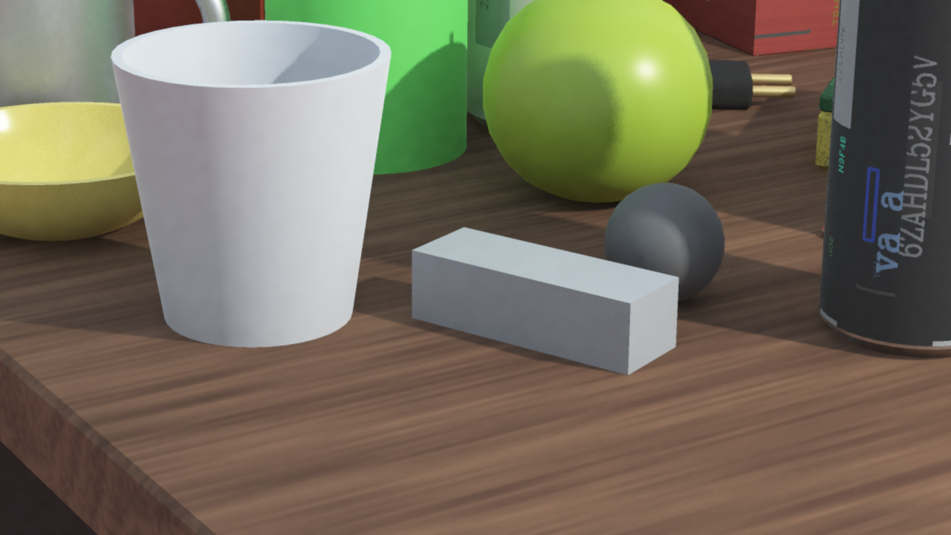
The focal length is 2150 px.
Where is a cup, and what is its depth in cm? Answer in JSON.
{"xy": [254, 172], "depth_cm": 57.6}
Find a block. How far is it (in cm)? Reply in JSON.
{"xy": [545, 299], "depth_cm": 59.4}
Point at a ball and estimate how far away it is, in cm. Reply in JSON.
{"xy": [667, 235], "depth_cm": 61.7}
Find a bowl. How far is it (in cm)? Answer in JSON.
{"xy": [65, 157], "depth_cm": 73.5}
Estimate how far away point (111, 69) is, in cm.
76.1
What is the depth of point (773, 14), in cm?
92.0
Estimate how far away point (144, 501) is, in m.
0.521
